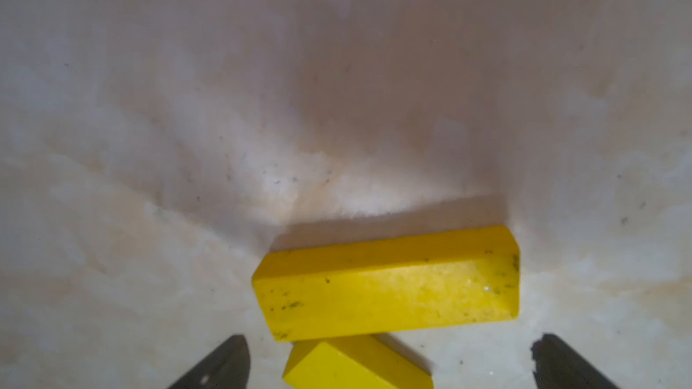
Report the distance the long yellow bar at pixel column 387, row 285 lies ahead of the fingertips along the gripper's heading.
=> 1.3 centimetres or so.
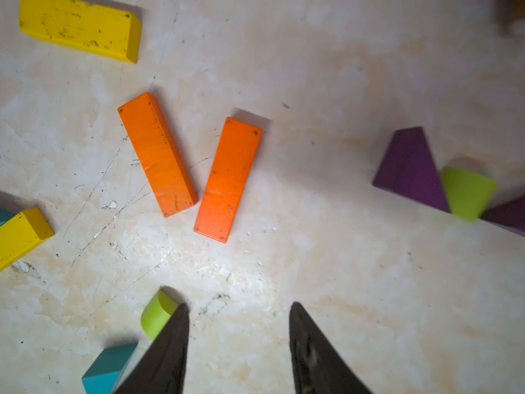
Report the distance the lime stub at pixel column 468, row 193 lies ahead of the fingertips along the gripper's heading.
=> 8.1 centimetres or so.
